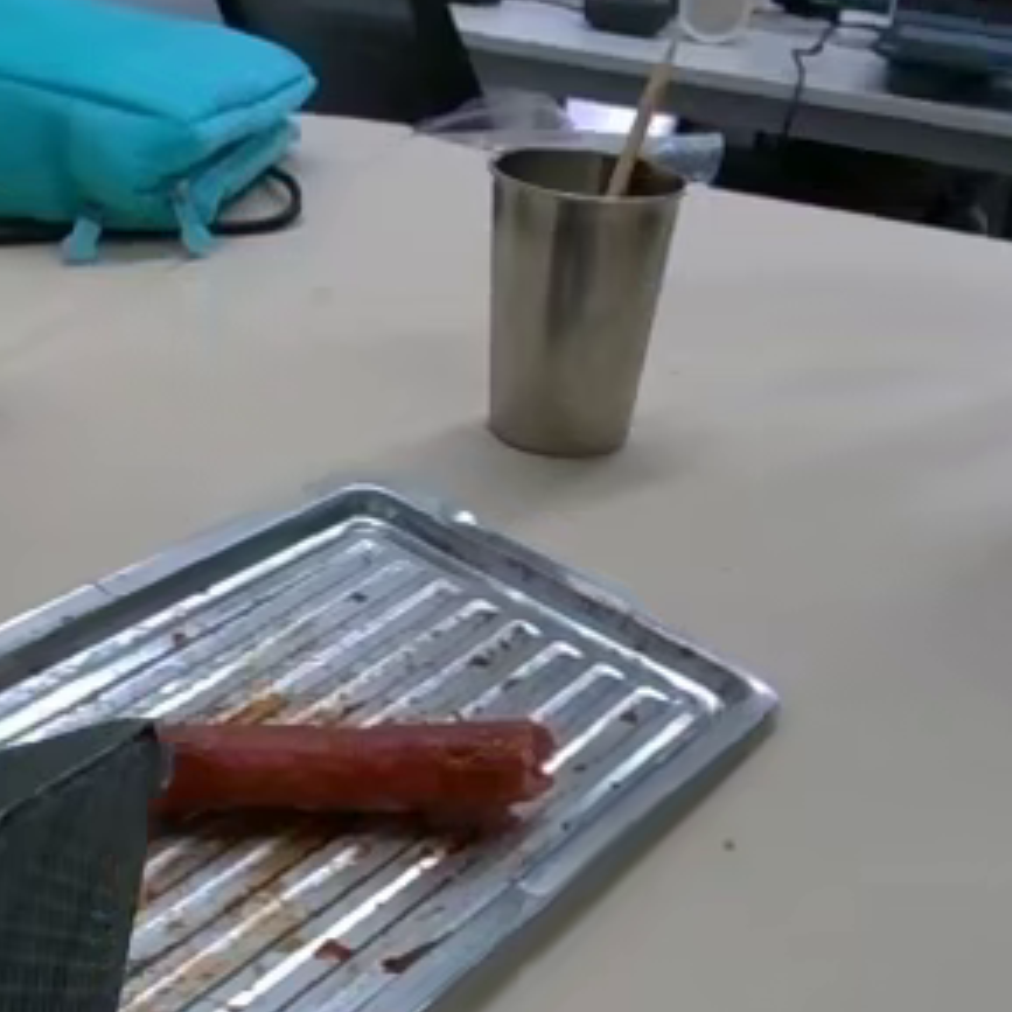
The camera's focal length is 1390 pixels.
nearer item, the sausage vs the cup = The sausage.
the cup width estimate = 0.054 meters.
